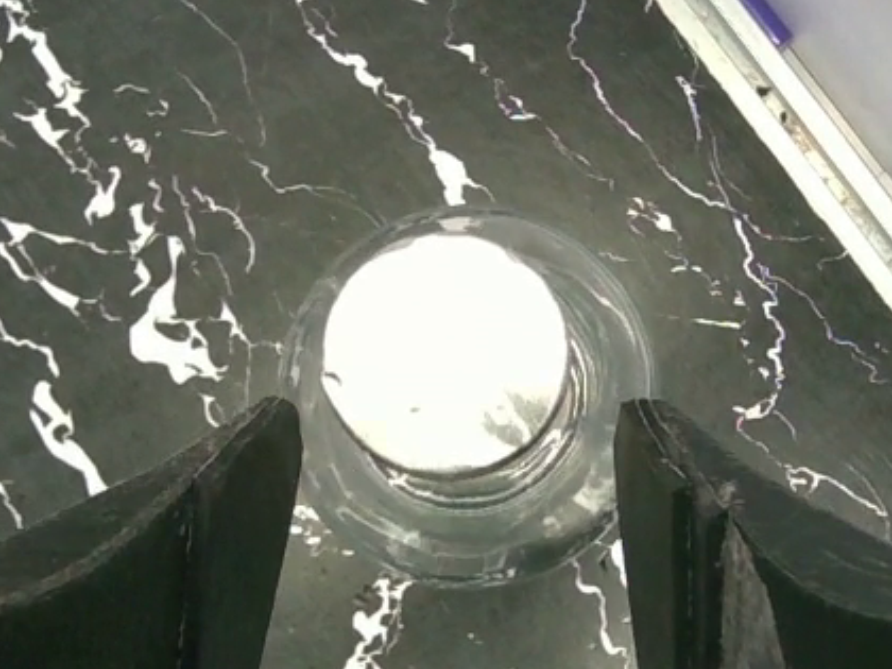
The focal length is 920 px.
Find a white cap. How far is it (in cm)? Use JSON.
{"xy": [444, 349], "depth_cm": 12.0}
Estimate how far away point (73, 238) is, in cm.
35.7
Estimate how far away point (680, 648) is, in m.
0.100
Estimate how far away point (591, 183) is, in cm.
36.3
